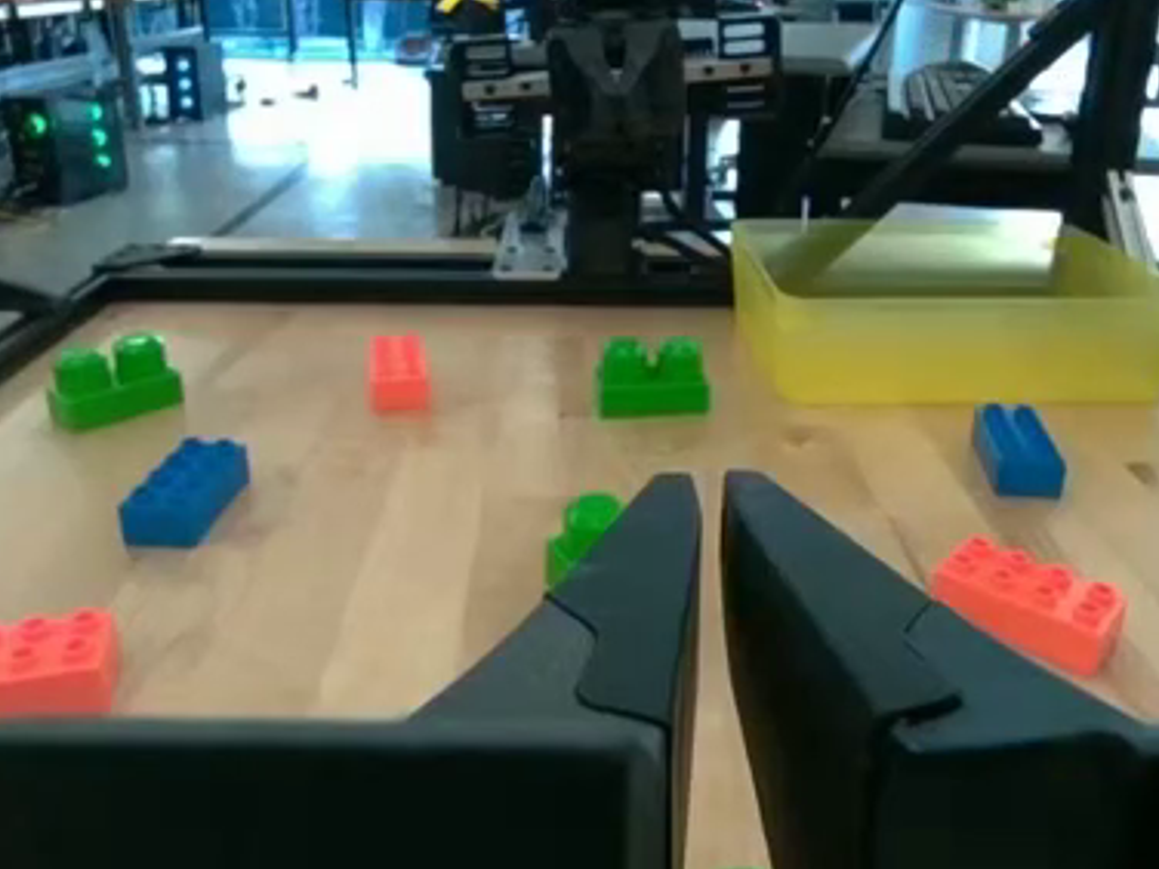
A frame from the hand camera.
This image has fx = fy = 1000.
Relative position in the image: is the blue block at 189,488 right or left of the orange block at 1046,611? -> left
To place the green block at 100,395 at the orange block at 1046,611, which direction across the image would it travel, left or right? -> right
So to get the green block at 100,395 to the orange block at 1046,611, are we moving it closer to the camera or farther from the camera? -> closer
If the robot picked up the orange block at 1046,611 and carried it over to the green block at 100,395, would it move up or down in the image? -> up
